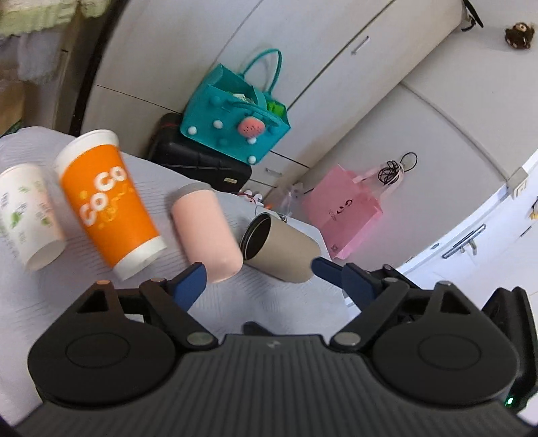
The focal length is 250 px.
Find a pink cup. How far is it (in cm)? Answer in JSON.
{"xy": [206, 237], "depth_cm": 26.8}
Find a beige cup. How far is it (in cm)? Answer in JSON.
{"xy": [273, 248], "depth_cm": 31.6}
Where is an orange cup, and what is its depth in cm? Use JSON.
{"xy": [98, 185], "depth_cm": 18.5}
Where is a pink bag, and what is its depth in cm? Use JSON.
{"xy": [342, 205], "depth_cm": 97.2}
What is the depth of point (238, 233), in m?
0.377
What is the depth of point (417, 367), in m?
0.043
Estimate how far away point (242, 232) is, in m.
0.384
